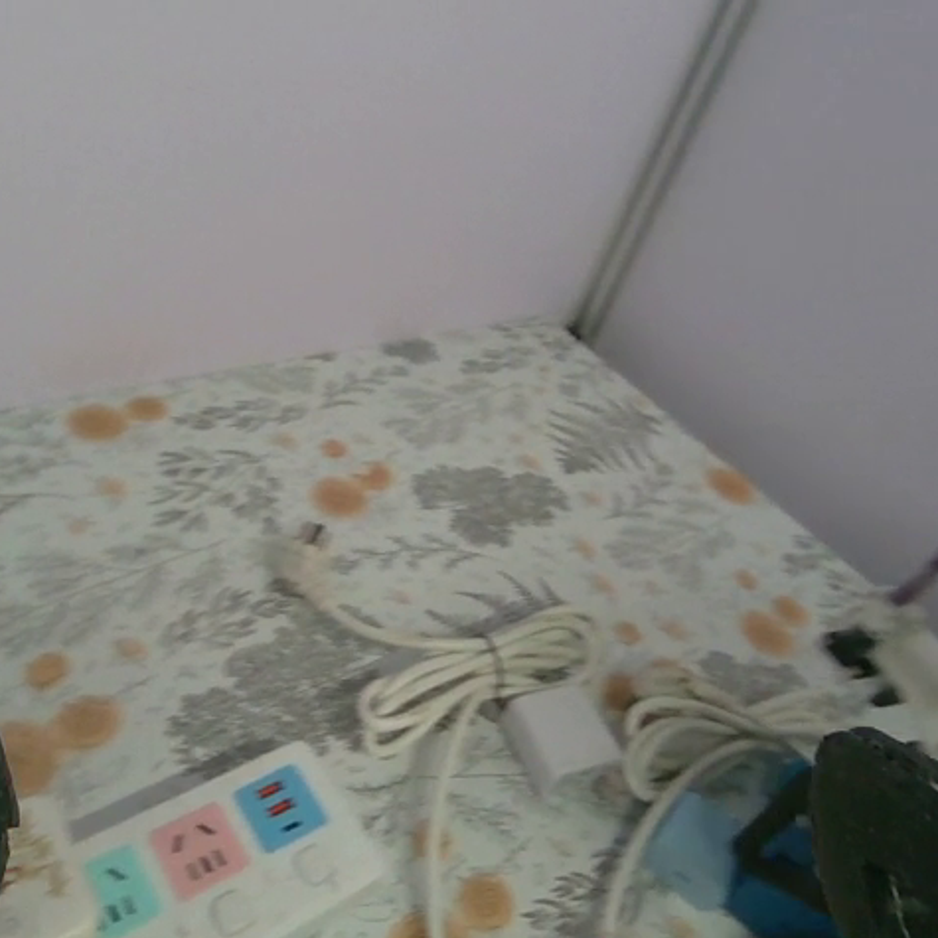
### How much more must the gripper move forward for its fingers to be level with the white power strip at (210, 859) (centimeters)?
19.3 cm.

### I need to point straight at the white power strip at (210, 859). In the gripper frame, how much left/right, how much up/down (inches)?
Left by 3.3 in and down by 9.5 in.

